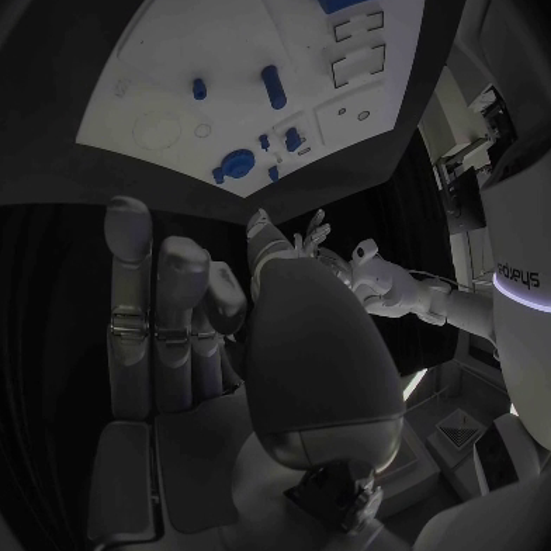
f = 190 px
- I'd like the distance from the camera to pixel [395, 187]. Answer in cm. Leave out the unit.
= 121.0
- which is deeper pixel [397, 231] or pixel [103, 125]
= pixel [397, 231]
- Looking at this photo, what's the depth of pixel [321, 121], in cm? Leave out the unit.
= 26.1
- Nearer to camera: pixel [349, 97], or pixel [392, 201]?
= pixel [349, 97]
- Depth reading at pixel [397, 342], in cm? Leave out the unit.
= 117.1
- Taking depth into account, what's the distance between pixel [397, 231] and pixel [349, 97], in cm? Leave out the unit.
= 128.6
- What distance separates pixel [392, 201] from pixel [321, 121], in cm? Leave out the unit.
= 128.0
